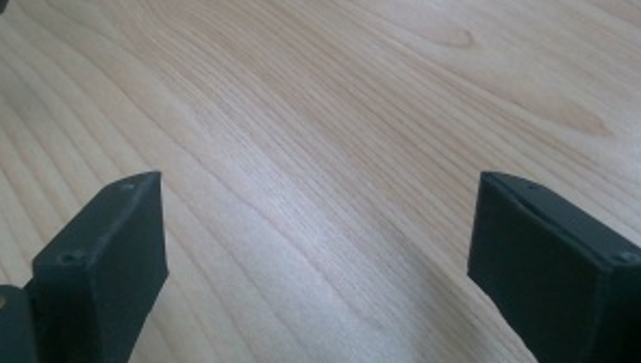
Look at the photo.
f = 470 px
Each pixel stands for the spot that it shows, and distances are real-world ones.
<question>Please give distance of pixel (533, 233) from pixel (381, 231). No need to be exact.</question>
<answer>0.05 m</answer>
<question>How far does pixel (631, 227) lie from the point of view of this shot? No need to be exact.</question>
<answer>0.13 m</answer>
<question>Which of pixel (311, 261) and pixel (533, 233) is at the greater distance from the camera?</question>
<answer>pixel (311, 261)</answer>
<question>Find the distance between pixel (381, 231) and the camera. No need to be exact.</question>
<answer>0.13 m</answer>
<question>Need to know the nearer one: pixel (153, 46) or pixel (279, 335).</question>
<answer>pixel (279, 335)</answer>
